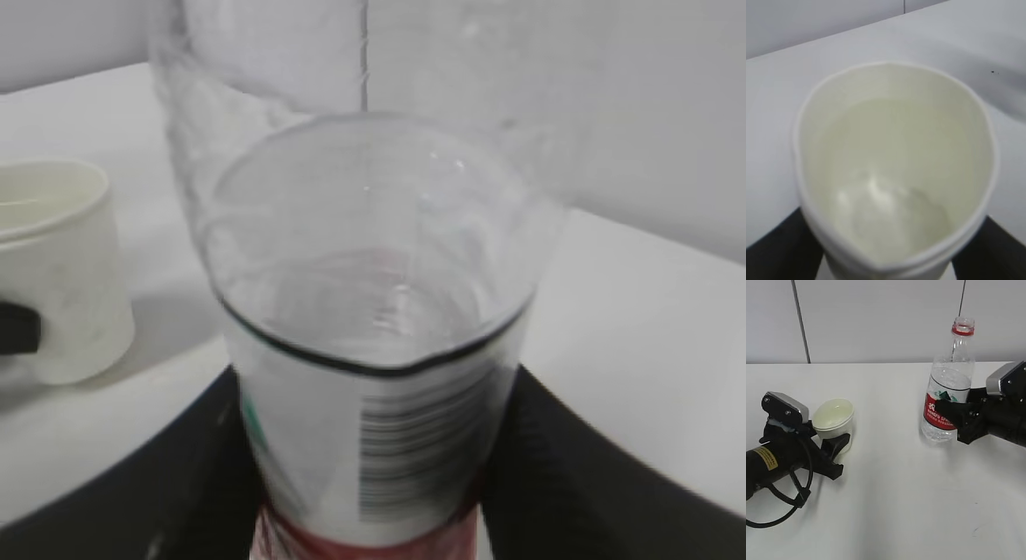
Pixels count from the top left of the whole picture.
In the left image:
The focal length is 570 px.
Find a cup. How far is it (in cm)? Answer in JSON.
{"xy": [51, 267], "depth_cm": 25.1}
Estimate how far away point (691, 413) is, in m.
0.254
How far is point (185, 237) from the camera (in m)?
0.411
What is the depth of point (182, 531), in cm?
6.2
